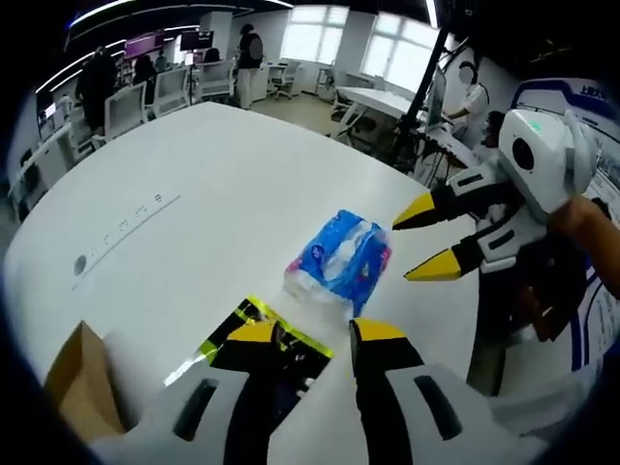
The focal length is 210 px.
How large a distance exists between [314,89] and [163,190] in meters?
4.86

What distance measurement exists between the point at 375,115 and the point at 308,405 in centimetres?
256.5

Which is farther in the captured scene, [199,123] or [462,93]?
[462,93]

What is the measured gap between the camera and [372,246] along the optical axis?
0.23m

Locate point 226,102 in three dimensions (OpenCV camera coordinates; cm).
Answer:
(-139.4, -196.3, 246.8)

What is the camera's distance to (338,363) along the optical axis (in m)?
0.19

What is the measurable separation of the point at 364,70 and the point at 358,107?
9.284 feet

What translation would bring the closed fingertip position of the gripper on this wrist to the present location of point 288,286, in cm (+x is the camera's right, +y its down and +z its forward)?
(-3.1, 1.6, 10.9)

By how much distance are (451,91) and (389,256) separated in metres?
4.36

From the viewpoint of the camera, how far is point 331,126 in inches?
107.25

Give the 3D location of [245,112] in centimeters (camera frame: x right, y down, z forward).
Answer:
(-26.6, -43.6, 63.9)

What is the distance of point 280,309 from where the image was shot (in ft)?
0.73

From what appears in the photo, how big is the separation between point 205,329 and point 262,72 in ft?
13.09

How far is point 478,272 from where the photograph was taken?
0.32 m

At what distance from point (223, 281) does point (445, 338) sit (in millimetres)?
318

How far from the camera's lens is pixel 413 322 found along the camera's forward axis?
23.8cm

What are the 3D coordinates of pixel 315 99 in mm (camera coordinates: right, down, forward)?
(-38, -2933, 3922)

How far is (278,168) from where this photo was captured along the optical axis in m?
0.41

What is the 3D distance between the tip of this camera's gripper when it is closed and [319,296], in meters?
0.09

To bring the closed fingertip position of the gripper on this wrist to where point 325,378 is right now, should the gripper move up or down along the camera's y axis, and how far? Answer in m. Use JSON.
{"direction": "down", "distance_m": 0.109}

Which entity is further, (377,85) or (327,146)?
(377,85)

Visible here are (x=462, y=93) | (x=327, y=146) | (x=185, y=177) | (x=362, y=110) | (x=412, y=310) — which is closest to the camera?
(x=412, y=310)

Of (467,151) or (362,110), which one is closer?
(467,151)

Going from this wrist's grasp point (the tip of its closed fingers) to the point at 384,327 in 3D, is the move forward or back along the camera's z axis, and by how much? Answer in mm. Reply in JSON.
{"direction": "back", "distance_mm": 30}

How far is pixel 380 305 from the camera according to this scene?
0.816ft

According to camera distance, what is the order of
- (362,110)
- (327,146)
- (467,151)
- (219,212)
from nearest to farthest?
(219,212)
(327,146)
(467,151)
(362,110)

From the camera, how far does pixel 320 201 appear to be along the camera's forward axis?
0.36 m
